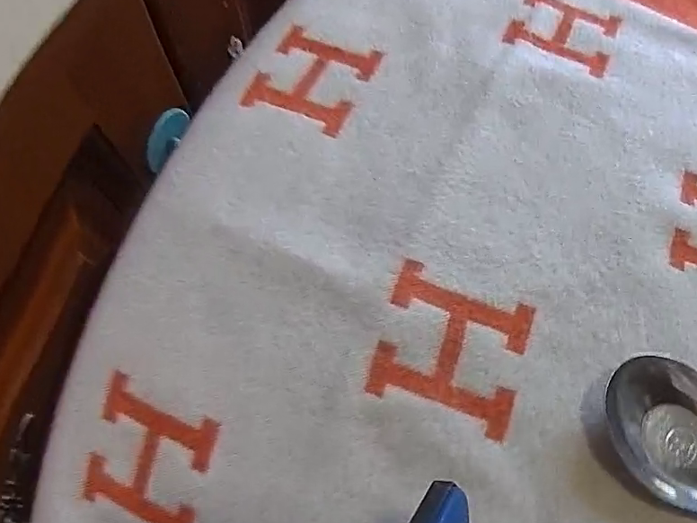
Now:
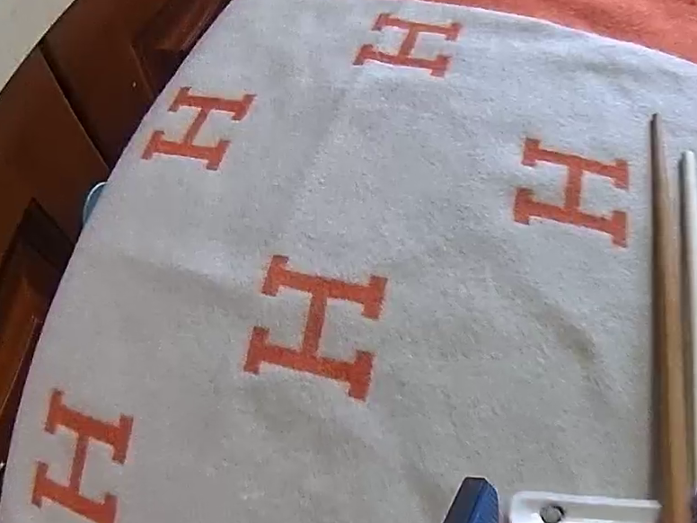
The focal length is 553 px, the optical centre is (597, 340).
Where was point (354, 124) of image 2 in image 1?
[503, 115]
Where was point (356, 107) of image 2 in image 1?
[506, 95]
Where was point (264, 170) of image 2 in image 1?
[396, 150]
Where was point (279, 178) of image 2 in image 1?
[415, 164]
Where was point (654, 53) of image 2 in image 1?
out of view
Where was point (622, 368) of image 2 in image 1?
out of view
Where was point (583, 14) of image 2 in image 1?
out of view
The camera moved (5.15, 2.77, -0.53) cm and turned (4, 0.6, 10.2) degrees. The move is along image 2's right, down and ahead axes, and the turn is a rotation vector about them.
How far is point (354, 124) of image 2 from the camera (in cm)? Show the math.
In image 1: (503, 115)
Lens distortion: too large to triangulate
Depth ~ 20.2 cm
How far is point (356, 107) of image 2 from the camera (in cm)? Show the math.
In image 1: (506, 95)
Lens distortion: too large to triangulate
Depth ~ 20.5 cm
